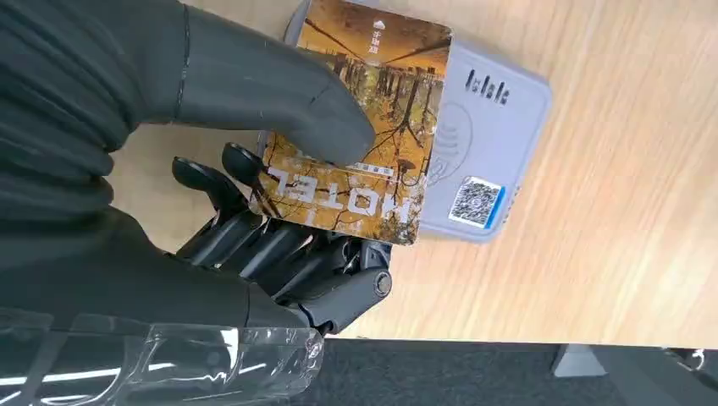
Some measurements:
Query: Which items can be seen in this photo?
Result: The photo shows a black robotic hand, an orange and brown card, a grey device with a printed code label, a light wooden surface, and a clear plastic object.
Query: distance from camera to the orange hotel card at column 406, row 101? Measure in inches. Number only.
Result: 5.1
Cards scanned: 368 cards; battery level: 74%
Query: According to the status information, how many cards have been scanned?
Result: A total of 368 cards have been scanned.
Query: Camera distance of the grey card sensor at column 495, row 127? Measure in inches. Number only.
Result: 6.6
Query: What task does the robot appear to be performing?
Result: The robot appears to be holding a card against a card reader.
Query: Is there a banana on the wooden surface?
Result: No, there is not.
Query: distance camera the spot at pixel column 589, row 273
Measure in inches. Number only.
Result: 9.9
